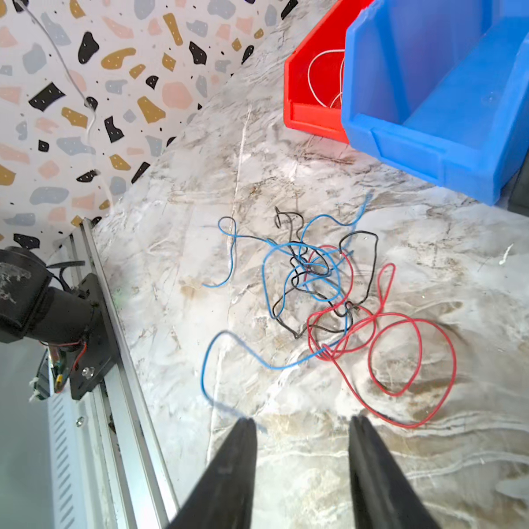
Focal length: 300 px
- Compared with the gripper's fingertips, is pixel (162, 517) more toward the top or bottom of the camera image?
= Bottom.
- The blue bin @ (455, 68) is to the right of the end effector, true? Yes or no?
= Yes.
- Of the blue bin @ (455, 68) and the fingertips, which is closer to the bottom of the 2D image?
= The fingertips.
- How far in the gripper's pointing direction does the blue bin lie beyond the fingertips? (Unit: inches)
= 12.5
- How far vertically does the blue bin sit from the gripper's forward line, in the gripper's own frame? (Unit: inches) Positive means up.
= 4.7
